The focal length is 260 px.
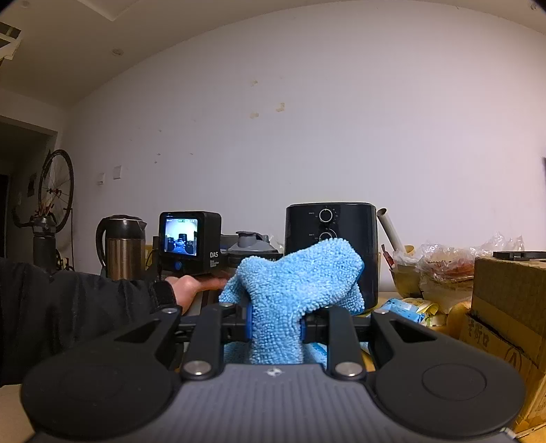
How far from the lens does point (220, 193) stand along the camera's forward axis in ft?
4.224

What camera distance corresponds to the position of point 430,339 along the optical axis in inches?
2.50

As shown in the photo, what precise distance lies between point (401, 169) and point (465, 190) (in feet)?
1.067

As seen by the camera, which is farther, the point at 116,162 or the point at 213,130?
the point at 116,162

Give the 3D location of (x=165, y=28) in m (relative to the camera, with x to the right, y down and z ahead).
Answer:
(-0.780, -1.425, 1.365)

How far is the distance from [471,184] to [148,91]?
2.084 meters

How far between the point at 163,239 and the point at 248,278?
26.0 centimetres

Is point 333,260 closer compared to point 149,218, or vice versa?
point 333,260

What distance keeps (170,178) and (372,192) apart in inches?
42.91

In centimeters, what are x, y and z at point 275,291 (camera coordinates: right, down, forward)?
(0.1, 3.0, 10.8)

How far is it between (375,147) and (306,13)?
102.7 centimetres

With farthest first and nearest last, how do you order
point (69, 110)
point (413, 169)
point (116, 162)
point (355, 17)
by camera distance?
point (69, 110)
point (116, 162)
point (355, 17)
point (413, 169)

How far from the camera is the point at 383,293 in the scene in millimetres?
861

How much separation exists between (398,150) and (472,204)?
42.9 cm

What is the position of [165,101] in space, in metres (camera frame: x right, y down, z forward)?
(-0.724, -0.820, 1.493)

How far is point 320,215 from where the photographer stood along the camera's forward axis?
64.6cm

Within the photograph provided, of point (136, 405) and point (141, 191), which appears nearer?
point (136, 405)

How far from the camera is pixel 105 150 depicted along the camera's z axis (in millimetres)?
1668

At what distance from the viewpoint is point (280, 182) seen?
1.188 metres

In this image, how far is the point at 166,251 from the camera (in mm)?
330

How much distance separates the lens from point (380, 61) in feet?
3.492

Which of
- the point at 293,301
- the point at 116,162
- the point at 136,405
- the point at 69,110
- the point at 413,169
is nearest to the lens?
the point at 136,405

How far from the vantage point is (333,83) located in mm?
1139
